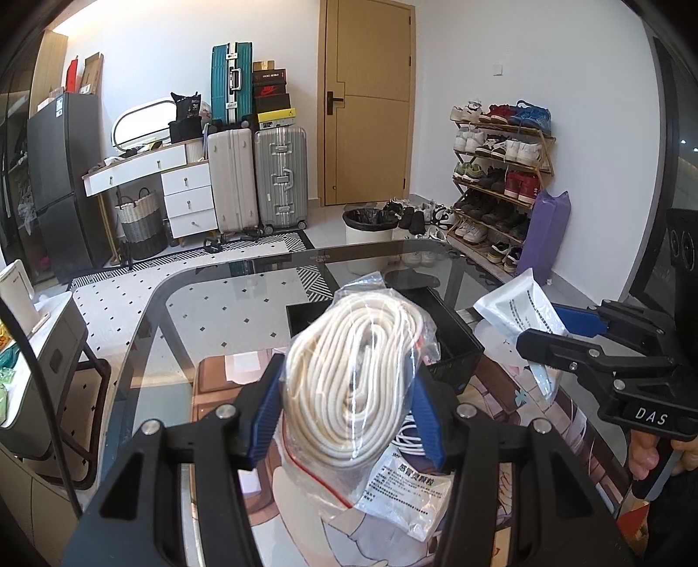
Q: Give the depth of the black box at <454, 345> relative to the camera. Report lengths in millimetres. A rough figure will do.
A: 282
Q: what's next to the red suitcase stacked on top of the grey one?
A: that suitcase is teal, not red; boxes are beside it
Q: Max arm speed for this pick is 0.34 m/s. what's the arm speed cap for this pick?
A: The arm speed cap is 0.34 m/s.
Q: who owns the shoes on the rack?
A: can't tell from the photo
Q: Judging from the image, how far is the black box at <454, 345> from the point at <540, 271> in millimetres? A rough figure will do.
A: 1374
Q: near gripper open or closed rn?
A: partly open, jaws around a bagged item
